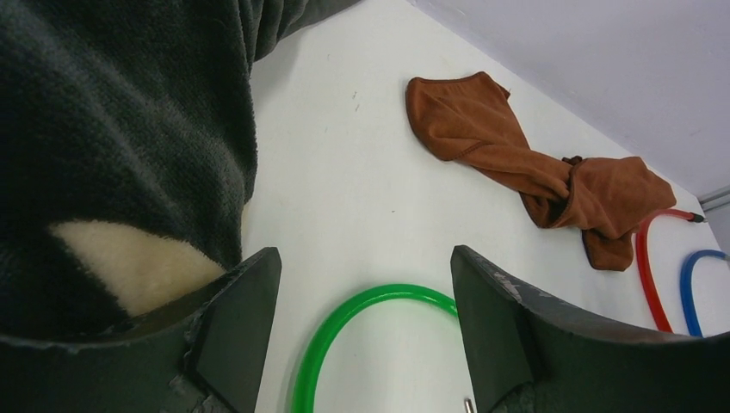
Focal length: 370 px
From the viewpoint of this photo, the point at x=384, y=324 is 280 mm away.
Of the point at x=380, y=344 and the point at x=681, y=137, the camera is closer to the point at x=380, y=344.
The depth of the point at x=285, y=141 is 309 mm.
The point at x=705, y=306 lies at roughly 562 mm from the camera.
